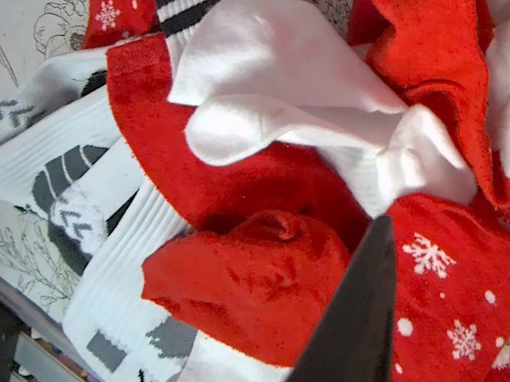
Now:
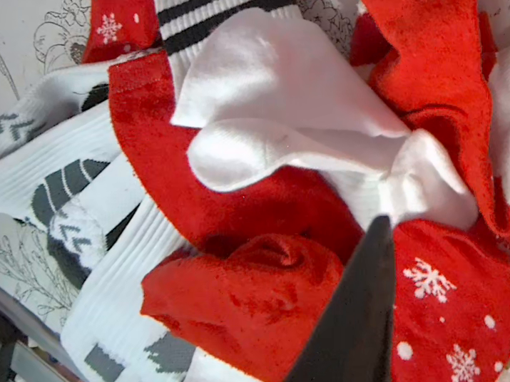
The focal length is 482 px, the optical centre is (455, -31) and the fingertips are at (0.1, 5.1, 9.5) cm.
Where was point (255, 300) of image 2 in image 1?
[254, 276]
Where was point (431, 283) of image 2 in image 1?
[431, 258]
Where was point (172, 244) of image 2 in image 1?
[173, 228]
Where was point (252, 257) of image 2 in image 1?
[250, 233]
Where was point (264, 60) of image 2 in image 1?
[261, 37]
